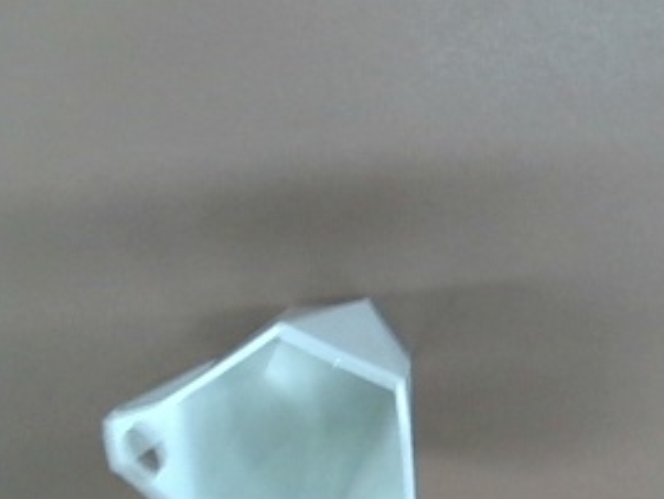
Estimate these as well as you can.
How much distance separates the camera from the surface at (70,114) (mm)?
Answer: 412 mm.
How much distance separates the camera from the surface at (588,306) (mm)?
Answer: 392 mm.
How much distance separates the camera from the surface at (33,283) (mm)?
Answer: 427 mm.
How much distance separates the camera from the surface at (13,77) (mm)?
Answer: 413 mm.
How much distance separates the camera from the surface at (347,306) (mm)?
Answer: 392 mm.
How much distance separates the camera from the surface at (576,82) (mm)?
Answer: 377 mm.
